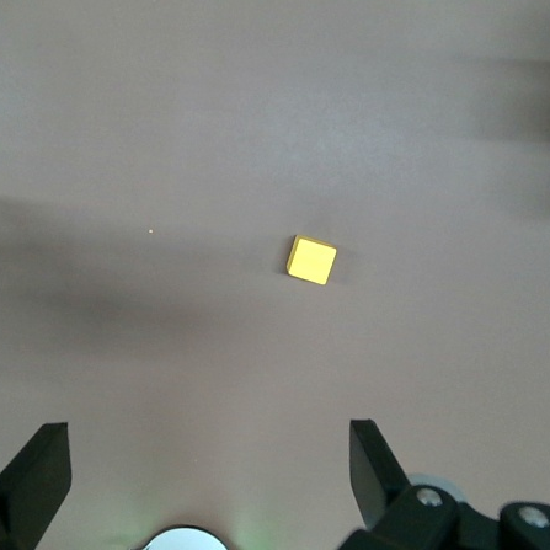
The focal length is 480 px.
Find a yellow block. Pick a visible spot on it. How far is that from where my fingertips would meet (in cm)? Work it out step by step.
Where the fingertips would meet: pixel (210, 430), depth ~ 16.4 cm
Yellow block: pixel (310, 260), depth ~ 60.8 cm
Forward = object depth - fingertip depth = 60.8 - 16.4 = 44.4 cm
Right of the fingertips ~ 9.8 cm
Down from the fingertips ~ -5.5 cm
Distance = sqrt(forward**2 + right**2 + down**2) = sqrt(44.4**2 + 9.8**2 + (-5.5)**2) = 45.8 cm
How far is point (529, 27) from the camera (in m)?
0.596
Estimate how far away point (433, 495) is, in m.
0.102
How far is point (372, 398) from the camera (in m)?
0.685
